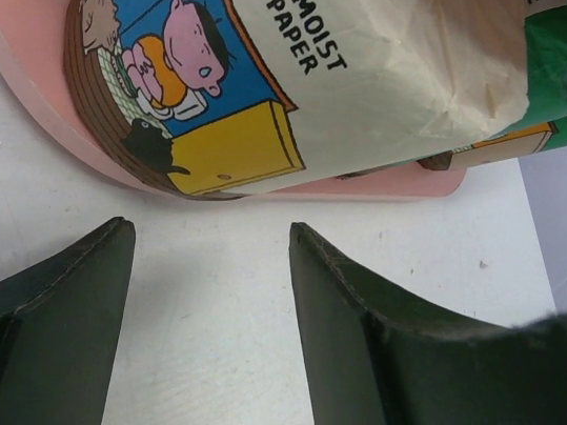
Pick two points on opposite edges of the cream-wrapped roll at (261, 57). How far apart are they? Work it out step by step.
True span: about 13.2 cm
Opposite edges: (84, 57), (524, 57)
Span in the image = 524 - 84 = 440 px
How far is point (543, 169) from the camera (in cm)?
56.3
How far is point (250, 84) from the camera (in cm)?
10.9
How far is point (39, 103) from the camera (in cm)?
16.0
